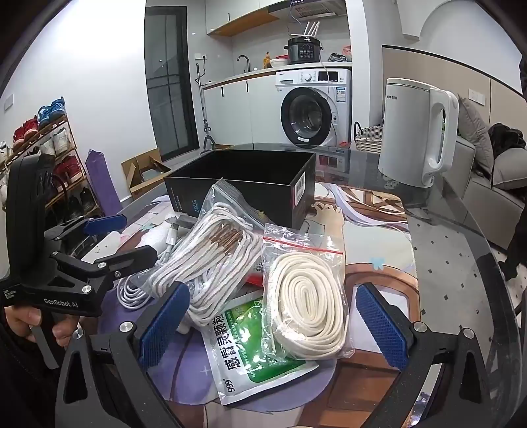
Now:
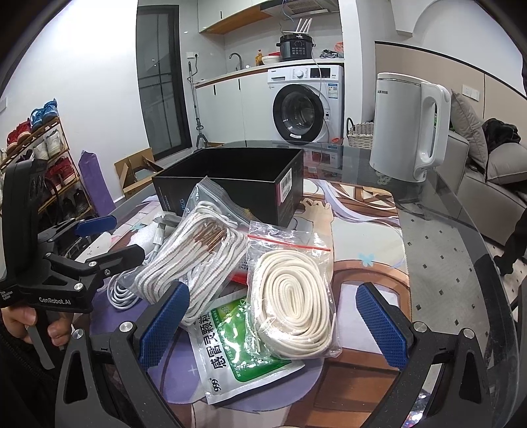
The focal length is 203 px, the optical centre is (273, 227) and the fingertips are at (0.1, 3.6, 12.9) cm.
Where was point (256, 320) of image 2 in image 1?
[272, 321]
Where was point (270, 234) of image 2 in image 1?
[284, 237]
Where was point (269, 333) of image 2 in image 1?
[285, 334]
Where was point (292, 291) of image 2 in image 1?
[307, 293]
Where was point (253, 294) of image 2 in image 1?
[269, 295]
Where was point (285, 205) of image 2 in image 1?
[298, 208]
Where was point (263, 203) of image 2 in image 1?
[278, 205]
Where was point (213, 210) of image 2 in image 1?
[229, 212]
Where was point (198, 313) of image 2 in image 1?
[213, 314]
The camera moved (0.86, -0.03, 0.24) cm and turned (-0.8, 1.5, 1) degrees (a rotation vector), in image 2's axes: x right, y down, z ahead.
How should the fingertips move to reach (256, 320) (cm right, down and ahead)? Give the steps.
In image 1: (272, 321)
Lens distortion: too large to triangulate
Depth ≈ 12.1 cm
Right of the camera ≈ -1.1 cm
Down from the camera ≈ 6.0 cm
From the fingertips = (right, down, depth) - fingertips = (-1.1, 6.0, 12.1) - (0.1, 3.6, 12.9) = (-1.2, 2.4, -0.8) cm
Between the fingers? no
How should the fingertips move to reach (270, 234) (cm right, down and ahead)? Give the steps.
In image 1: (284, 237)
Lens distortion: small
Corrected for the turn = (284, 237) rotated by (0.8, -1.5, -1) degrees = (279, 234)
Shift in x = 279 - 270 = 9 px, too small to triangulate
Depth ≈ 17.8 cm
Right of the camera = (x - centre x) * depth / focal length = (270 - 273) * 17.8 / 203 = -0.3 cm
Down from the camera = (y - centre y) * depth / focal length = (234 - 227) * 17.8 / 203 = 0.6 cm
From the fingertips = (right, down, depth) - fingertips = (-0.3, 0.6, 17.8) - (0.1, 3.6, 12.9) = (-0.4, -3.0, 4.9) cm
Between the fingers? no
